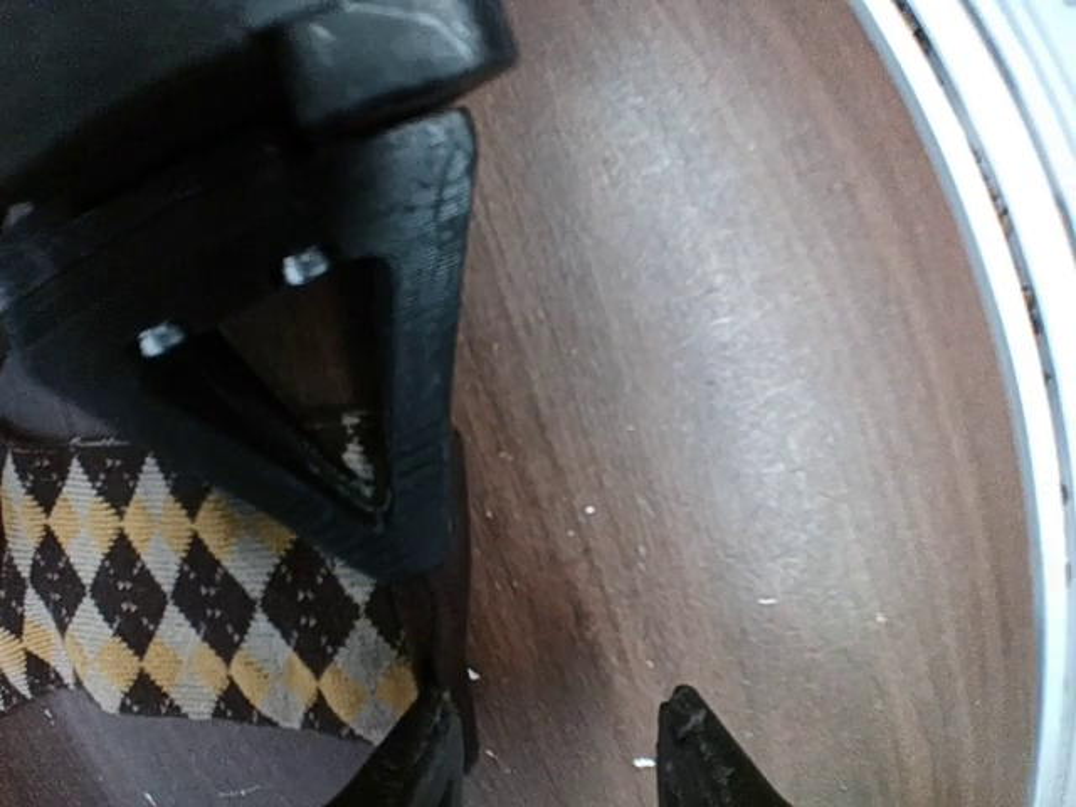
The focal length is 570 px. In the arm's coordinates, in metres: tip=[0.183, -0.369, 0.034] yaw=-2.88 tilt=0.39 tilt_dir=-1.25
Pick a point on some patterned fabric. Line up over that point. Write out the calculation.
Patterned fabric: at (155, 596)
Where the gripper would land: (561, 649)
Offset right in the picture ~ -0.100 m
Offset up in the picture ~ 0.009 m
Picture right, in the arm's axes = (cos(yaw), sin(yaw)) = (cos(-2.88), sin(-2.88)) = (-0.966, -0.259)
Picture up, in the arm's axes = (-sin(yaw), cos(yaw)) = (0.259, -0.966)
Move = offset right * picture right + offset up * picture up = -0.100 * (-0.966, -0.259) + 0.009 * (0.259, -0.966) = (0.099, 0.017) m
Goal = tip + move = (0.183, -0.369) + (0.099, 0.017) = (0.282, -0.352) m
Length of the move = sqrt(0.099**2 + 0.017**2) = 0.100 m
Lined up already (within 0.02 m)? 0.100 >= 0.02, so no
